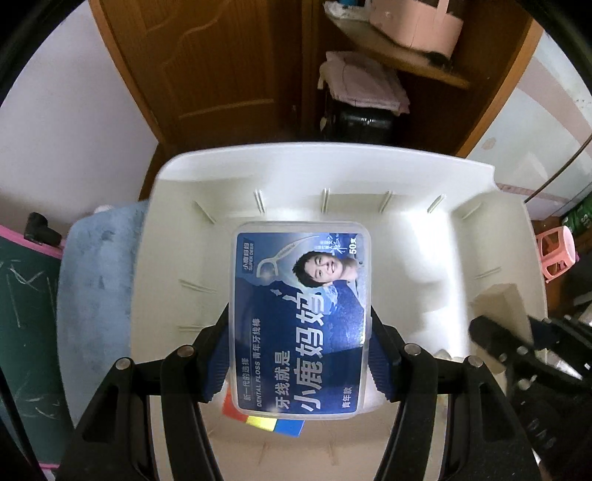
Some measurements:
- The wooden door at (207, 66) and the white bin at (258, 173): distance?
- Around 96.1 cm, point to point.
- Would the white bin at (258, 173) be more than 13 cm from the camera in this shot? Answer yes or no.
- Yes.
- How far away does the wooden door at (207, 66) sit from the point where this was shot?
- 68.9 cm from the camera.
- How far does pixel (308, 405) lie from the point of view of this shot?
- It's roughly 7.4 cm from the lens.
